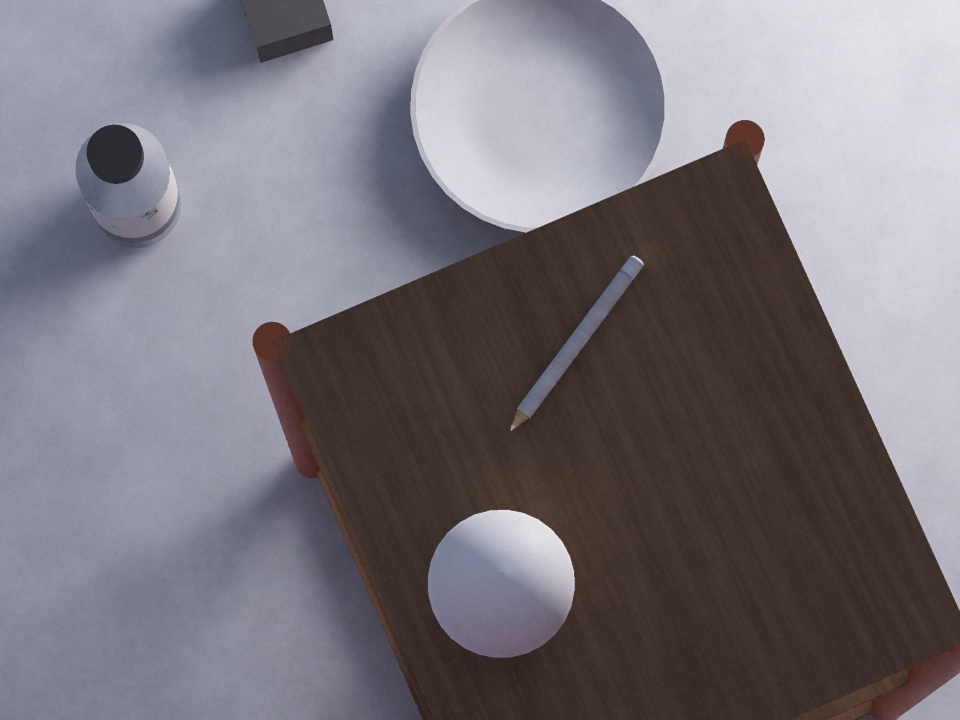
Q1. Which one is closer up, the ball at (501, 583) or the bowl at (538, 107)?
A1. the ball

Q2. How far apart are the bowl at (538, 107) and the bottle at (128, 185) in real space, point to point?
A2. roughly 0.26 meters

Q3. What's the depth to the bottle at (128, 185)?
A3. roughly 2.20 meters

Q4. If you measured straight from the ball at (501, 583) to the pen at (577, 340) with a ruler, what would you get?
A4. roughly 0.14 meters

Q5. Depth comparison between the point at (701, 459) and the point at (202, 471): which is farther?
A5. the point at (202, 471)

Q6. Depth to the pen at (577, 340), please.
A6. roughly 1.87 meters

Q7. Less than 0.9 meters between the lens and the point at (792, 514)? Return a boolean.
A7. false

